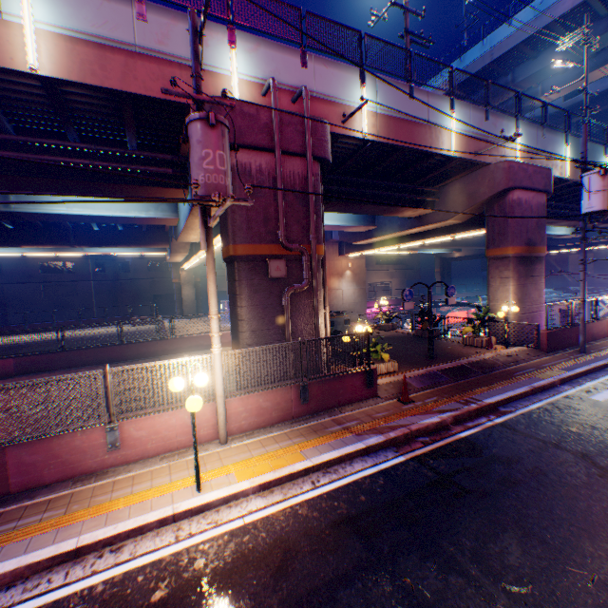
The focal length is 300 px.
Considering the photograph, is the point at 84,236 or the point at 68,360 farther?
the point at 84,236

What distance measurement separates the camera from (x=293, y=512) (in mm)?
5395

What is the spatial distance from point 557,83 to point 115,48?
4363 cm

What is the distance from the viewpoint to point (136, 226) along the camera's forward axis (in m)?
25.7

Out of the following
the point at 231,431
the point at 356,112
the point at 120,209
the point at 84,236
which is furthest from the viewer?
the point at 84,236

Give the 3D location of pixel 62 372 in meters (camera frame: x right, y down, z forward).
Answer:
(-11.59, 3.30, 14.58)

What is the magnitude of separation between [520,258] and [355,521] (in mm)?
15751

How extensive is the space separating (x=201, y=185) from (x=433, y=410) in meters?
8.30

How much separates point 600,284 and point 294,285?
181 ft

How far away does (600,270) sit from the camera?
43844 millimetres

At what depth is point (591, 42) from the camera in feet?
66.3

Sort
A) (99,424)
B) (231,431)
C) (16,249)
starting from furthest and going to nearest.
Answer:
(16,249) → (231,431) → (99,424)

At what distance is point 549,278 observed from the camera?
49.6 m

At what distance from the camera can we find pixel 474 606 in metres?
3.71

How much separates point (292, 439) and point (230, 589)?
354 centimetres

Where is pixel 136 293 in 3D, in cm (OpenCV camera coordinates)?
(-2470, -161, 4478)

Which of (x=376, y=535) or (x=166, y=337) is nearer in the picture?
(x=376, y=535)

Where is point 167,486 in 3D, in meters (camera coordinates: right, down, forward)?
(-2.66, 3.57, 5.94)

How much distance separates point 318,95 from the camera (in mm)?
10938

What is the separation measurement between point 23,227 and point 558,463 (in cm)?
3235

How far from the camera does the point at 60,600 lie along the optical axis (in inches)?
159

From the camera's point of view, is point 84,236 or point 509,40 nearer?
point 84,236

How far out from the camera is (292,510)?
17.9 ft
